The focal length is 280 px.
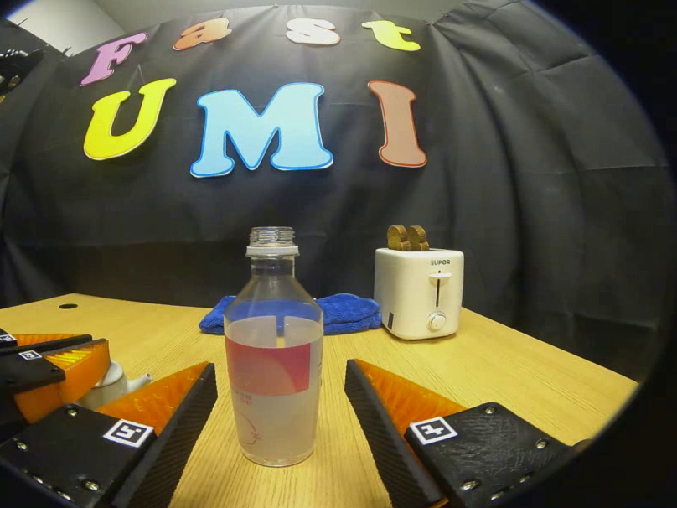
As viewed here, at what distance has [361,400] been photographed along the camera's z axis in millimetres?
114

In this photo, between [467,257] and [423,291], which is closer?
[423,291]

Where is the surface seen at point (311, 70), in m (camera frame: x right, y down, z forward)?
(-0.042, -0.616, 0.616)

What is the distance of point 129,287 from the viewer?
0.584 metres

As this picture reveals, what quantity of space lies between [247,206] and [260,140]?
0.660 ft

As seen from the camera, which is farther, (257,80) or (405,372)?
(257,80)

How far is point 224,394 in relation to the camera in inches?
9.12

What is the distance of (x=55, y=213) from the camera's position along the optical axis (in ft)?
1.647

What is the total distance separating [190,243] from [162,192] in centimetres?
18.5

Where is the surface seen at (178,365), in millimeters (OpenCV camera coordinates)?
(-205, 175, 280)

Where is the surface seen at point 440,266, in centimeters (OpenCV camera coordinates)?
(15.9, 2.1, 39.1)

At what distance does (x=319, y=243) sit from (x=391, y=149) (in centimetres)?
34.0

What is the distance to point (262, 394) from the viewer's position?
0.125m

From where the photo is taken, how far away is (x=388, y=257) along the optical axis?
474mm

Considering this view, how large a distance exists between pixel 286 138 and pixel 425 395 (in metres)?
0.670

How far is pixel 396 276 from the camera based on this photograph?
0.427 m

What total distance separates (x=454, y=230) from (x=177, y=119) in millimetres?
846

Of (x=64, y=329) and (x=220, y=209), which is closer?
(x=64, y=329)

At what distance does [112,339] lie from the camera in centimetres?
31.4

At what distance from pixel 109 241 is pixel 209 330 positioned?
49.4cm

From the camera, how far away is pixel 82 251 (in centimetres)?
53.8
